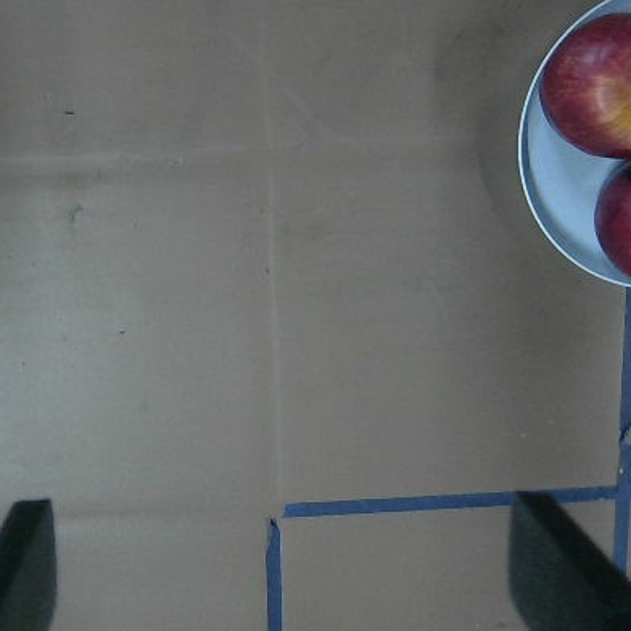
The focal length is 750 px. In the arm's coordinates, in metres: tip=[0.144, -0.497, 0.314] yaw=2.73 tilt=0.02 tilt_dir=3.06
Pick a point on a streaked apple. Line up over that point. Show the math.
Streaked apple: at (622, 76)
Spot straight below the gripper: (235, 289)
Error right in the picture ≈ 0.201 m
Error up in the picture ≈ 0.118 m
Picture right, in the arm's axes = (cos(yaw), sin(yaw)) = (cos(2.73), sin(2.73)) = (-0.916, 0.400)
Picture up, in the arm's axes = (-sin(yaw), cos(yaw)) = (-0.400, -0.916)
Move = error right * picture right + error up * picture up = 0.201 * (-0.916, 0.400) + 0.118 * (-0.400, -0.916) = (-0.231, -0.028) m
Goal = tip + move = (0.144, -0.497) + (-0.231, -0.028) = (-0.087, -0.525) m
Distance to move = sqrt((-0.231)^2 + (-0.028)^2) = 0.233 m
Lined up to begin with (within 0.02 m)? 0.233 >= 0.02, so no
